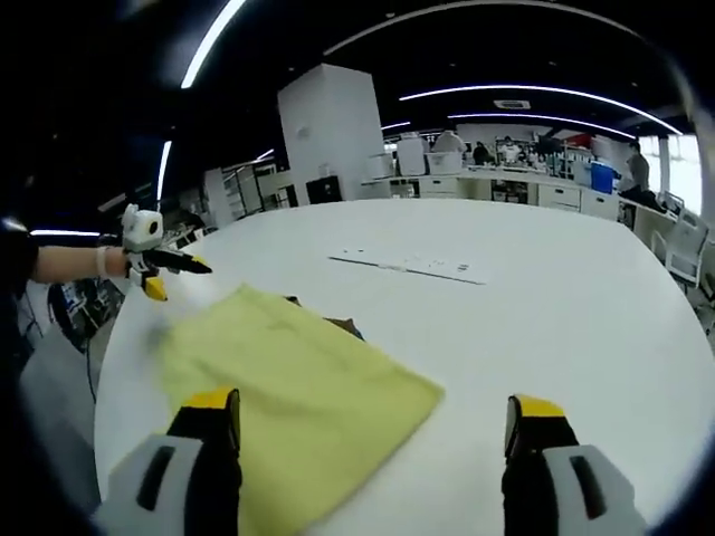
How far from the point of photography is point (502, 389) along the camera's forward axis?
14.9cm

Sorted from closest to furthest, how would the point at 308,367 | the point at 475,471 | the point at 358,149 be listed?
the point at 475,471
the point at 308,367
the point at 358,149

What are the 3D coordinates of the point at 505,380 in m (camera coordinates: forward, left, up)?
(0.155, -0.108, -0.076)

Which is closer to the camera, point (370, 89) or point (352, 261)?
point (352, 261)

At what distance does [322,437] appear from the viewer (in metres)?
0.14

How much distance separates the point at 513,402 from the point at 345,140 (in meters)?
3.12

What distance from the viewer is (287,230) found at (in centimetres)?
78.6

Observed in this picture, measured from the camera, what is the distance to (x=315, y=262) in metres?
0.45

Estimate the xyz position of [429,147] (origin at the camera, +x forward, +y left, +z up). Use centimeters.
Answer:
(212.4, -62.0, 144.0)

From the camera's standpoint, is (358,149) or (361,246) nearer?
(361,246)

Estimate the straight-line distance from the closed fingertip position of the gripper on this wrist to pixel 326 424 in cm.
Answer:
6.4

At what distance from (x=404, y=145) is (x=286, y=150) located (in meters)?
1.83

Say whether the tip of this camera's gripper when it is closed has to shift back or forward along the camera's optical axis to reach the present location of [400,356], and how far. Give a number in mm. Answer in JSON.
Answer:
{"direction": "forward", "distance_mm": 76}

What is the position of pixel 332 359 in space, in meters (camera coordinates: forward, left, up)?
(0.207, 0.035, -0.068)

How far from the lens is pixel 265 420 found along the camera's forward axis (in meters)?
0.15

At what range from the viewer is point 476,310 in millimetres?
240

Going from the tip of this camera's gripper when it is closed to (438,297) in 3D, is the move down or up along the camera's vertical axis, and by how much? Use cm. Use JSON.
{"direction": "up", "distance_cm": 4.0}

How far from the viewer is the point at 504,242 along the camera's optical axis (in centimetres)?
39.5

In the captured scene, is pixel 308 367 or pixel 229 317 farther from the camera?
pixel 229 317

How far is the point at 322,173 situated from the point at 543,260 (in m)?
2.87

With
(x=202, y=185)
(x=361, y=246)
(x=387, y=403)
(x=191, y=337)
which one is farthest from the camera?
(x=202, y=185)

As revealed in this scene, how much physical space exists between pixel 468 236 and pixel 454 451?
421mm

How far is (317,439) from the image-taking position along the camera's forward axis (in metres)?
0.13

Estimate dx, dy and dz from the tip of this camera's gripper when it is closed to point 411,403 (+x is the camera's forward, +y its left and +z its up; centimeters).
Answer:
(2.6, -1.8, -3.1)

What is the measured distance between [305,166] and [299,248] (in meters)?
2.77

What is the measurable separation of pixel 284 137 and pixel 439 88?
10.787 ft

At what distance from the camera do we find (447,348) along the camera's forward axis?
201 mm
